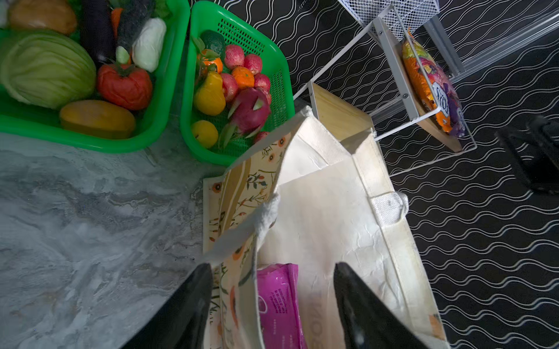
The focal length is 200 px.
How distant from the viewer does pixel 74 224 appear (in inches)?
10.67

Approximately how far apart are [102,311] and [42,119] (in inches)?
10.08

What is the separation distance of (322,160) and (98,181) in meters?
0.337

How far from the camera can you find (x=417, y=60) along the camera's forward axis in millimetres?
291

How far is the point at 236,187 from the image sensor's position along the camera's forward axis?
264 mm

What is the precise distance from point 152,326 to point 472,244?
0.864 m

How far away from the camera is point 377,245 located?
25.7 centimetres

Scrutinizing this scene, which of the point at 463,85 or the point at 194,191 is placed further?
the point at 463,85

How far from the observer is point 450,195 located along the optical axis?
665 mm

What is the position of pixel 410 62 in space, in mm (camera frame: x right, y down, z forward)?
(224, -155, 320)

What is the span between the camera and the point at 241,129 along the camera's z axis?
0.440 metres

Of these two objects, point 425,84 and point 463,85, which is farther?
point 463,85

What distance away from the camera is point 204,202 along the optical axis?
0.388 m

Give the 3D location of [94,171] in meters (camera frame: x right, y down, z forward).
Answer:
(-0.279, 0.012, 0.302)

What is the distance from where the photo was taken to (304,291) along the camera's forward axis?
335 millimetres

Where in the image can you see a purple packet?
(278, 304)

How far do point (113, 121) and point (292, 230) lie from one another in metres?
0.330

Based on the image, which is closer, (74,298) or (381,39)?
(74,298)

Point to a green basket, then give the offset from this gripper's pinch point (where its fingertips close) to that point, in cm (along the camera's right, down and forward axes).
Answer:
[284, 90], offset (2.7, -23.6, 43.5)
